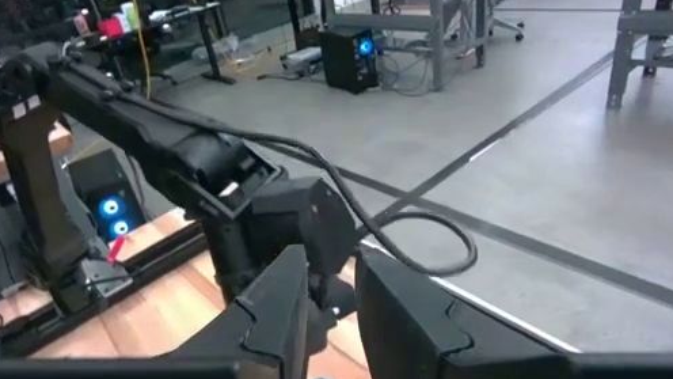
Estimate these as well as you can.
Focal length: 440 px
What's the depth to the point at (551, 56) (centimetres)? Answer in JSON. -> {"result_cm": 363}
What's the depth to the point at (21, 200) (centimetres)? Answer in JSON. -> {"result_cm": 52}
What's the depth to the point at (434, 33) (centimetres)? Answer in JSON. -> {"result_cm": 320}
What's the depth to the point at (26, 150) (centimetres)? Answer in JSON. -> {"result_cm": 47}
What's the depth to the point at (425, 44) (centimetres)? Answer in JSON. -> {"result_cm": 354}
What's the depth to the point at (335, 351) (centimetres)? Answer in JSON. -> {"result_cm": 54}
